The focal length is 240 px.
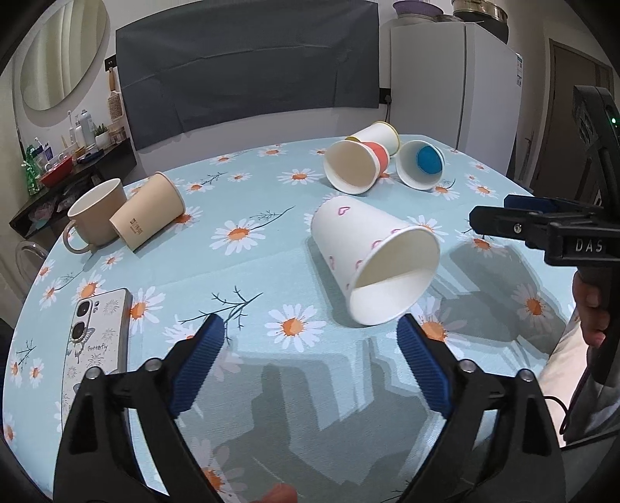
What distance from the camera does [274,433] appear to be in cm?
10.7

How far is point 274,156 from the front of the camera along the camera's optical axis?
442mm

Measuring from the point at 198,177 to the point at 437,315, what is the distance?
1.381 ft

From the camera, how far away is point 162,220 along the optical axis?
24.8cm

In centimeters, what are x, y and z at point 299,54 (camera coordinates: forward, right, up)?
(74.3, -4.2, 82.7)

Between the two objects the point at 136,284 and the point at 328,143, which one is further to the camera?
the point at 328,143

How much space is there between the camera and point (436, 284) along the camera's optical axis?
18.8 centimetres

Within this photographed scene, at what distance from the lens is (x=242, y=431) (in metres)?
0.107

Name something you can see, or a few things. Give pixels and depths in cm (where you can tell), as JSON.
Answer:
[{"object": "beige mug", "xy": [93, 211]}, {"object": "tan paper cup", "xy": [149, 211], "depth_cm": 22.7}, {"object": "phone", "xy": [99, 348]}]

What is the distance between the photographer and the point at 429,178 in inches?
13.43

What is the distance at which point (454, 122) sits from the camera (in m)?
0.699

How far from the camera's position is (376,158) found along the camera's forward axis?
10.68 inches

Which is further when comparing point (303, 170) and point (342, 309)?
point (303, 170)

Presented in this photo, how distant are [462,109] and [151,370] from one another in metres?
1.021

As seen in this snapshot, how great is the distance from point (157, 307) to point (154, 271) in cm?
5.2

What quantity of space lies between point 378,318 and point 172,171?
1.624ft

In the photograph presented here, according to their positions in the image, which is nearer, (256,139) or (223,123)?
(223,123)

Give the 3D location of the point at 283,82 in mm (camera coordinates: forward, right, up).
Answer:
(812, -110, 712)
